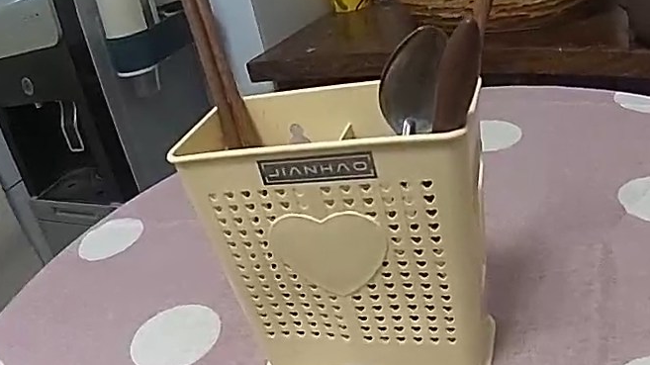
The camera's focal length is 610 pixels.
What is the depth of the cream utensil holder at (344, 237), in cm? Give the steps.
Real size ≈ 13.5 cm
Opposite edges: (215, 251), (483, 230)
Size in the image = sqrt((483 - 215)^2 + (251 - 230)^2) = 269 px
Distance from the camera = focal length * real size / size in the image = 610 * 13.5 / 269 = 30.6 cm
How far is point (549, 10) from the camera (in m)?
0.81
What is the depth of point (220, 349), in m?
0.40
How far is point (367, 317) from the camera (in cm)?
31.3
